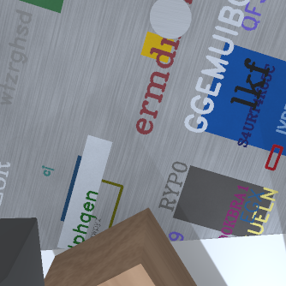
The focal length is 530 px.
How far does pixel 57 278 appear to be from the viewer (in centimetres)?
26.5

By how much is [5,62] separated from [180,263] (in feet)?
0.459

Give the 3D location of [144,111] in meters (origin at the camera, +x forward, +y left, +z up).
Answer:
(0.272, -0.001, 0.016)

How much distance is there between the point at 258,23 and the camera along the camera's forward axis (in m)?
0.255

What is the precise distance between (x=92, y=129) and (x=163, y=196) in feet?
0.171

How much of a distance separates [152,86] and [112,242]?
82 mm

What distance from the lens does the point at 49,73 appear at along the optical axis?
269 mm

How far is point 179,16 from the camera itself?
0.255m

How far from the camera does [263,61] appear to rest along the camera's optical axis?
26.0 cm

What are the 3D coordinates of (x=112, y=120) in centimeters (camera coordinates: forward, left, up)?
(27.4, 1.6, 1.2)

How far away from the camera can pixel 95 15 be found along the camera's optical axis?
26.0 centimetres

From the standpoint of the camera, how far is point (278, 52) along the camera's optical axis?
25.9cm

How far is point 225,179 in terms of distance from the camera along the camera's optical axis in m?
0.279

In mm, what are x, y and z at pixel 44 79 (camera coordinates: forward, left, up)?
(271, 50, 32)

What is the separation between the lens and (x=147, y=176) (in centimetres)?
28.1
